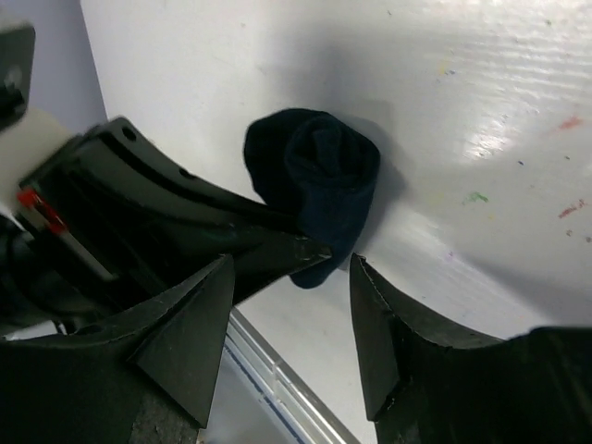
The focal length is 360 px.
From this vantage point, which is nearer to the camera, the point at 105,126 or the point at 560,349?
the point at 560,349

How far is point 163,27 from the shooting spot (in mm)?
314

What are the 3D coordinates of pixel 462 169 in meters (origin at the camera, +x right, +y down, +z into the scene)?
(0.062, -0.020, 0.141)

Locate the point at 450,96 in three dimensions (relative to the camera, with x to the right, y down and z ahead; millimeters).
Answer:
(55, -47, 136)

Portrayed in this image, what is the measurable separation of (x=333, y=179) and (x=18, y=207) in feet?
0.40

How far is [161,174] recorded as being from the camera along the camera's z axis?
0.17 meters

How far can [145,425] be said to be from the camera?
0.07 m

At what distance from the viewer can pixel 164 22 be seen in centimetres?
30.9

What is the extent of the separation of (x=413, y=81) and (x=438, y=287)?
91mm

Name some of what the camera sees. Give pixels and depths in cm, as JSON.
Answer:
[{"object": "navy sock", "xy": [319, 180], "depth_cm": 16.3}]

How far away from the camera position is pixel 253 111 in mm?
243

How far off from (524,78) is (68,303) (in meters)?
0.21

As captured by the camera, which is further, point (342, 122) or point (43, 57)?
point (43, 57)

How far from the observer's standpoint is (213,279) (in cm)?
11.7

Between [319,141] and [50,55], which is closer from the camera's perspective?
[319,141]

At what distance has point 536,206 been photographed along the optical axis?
12.4 cm

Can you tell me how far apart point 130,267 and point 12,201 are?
50 millimetres

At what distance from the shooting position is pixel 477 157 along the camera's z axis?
0.443ft
